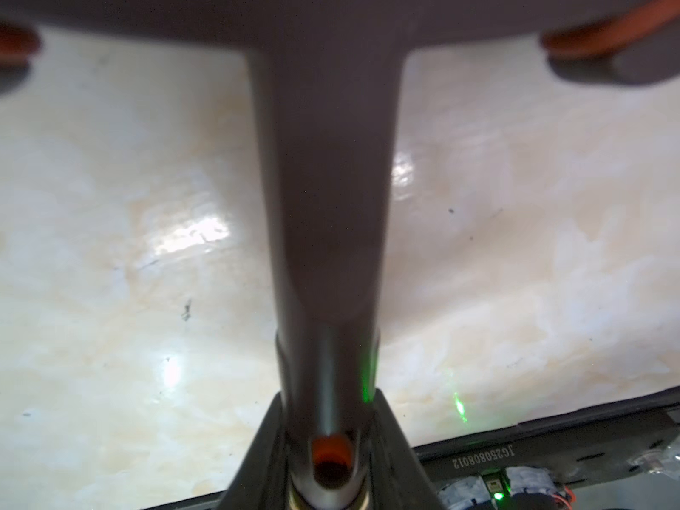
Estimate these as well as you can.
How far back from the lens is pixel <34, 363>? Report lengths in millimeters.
92 mm

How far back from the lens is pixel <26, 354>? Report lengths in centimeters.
9.0 cm

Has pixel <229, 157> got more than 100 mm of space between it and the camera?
no

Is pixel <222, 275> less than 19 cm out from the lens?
yes

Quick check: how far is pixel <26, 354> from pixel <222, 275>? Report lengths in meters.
0.073 m

